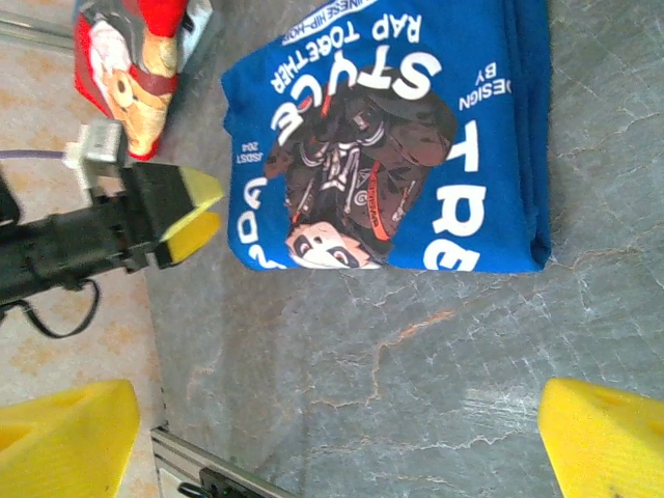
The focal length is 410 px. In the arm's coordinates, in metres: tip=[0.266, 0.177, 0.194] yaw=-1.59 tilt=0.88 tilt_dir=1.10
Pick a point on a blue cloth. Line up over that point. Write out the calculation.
Blue cloth: pixel (388, 123)
Spot straight below the gripper: (584, 285)
Error right in the image ≈ -0.108 m
Error up in the image ≈ 0.094 m
Image right, in the arm's axes = (cos(yaw), sin(yaw)) = (cos(-1.59), sin(-1.59)) = (-0.019, -1.000)
Image up, in the arm's axes = (-sin(yaw), cos(yaw)) = (1.000, -0.019)
Move = error right × image right + error up × image up = -0.108 × (-0.019, -1.000) + 0.094 × (1.000, -0.019) = (0.096, 0.106) m
New position = tip + move = (0.266, 0.177) + (0.096, 0.106) = (0.362, 0.283) m
Distance to move = √(0.096² + 0.106²) = 0.143 m
Lined up already (within 0.02 m)? 0.143 ≥ 0.02, so no
